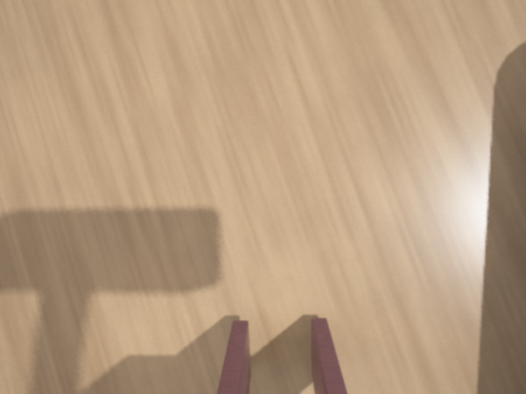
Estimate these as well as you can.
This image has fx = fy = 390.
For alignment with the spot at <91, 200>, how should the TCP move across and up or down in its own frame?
Left by 64 millimetres; up by 41 millimetres
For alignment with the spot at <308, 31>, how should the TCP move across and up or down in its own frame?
Right by 9 millimetres; up by 95 millimetres
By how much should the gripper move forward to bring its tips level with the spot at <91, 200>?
25 millimetres
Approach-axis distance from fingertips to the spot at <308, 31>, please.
28 millimetres
